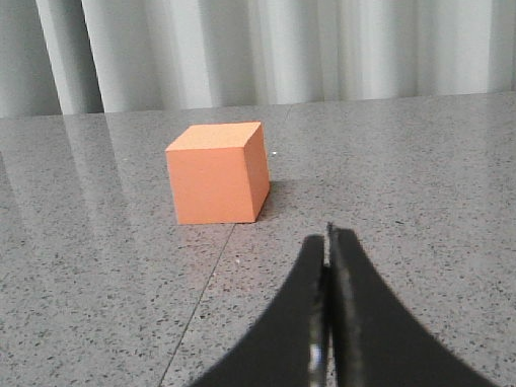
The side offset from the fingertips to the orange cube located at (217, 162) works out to 3 in left.
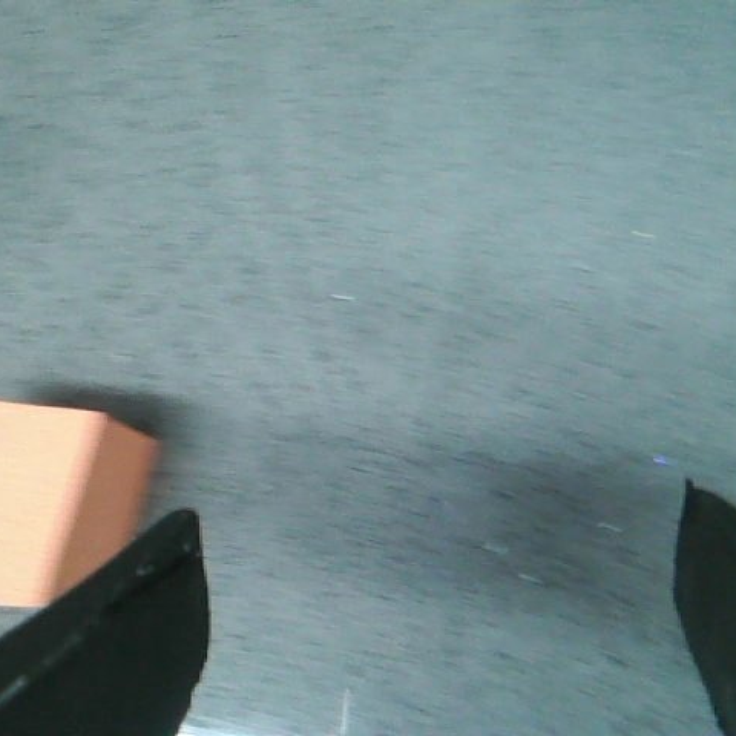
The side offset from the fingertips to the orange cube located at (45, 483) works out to 5 in left.
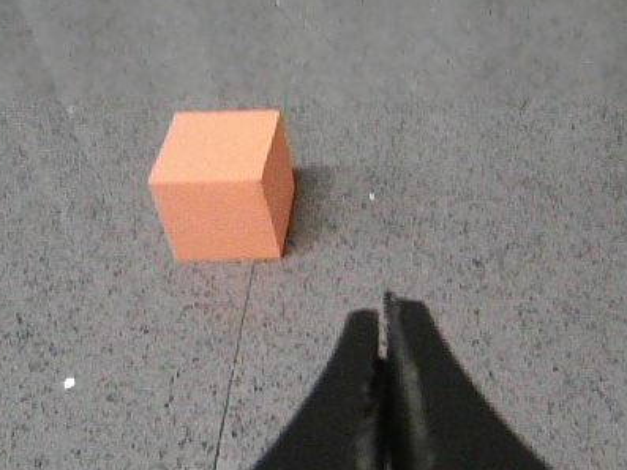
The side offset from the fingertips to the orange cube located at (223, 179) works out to 3 in left.
